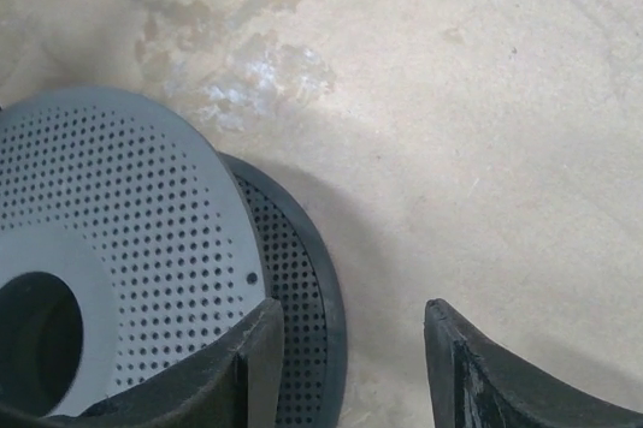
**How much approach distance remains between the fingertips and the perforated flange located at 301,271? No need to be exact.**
0.05 m

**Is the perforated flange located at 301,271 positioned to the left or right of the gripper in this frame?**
Left

